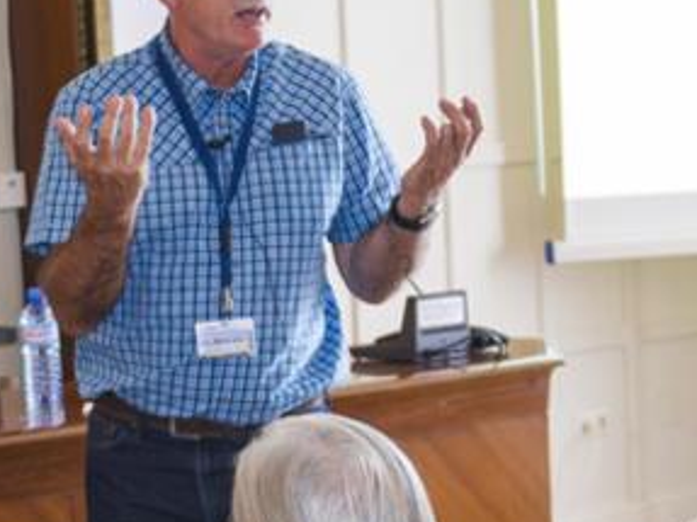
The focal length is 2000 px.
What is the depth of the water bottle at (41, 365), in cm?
400.8
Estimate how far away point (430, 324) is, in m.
4.324
